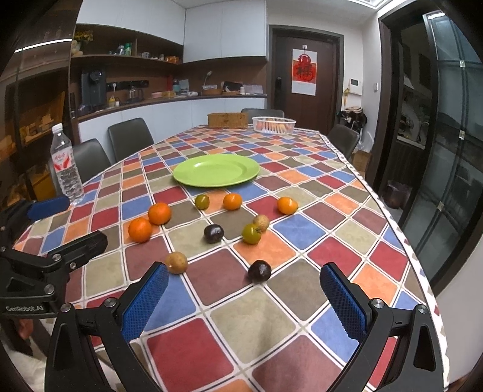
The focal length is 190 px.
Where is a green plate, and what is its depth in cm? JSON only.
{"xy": [216, 170], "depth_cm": 47.9}
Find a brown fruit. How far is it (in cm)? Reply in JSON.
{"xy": [177, 262], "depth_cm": 20.2}
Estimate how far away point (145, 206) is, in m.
0.341
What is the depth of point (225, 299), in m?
0.188
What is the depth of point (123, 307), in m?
0.060
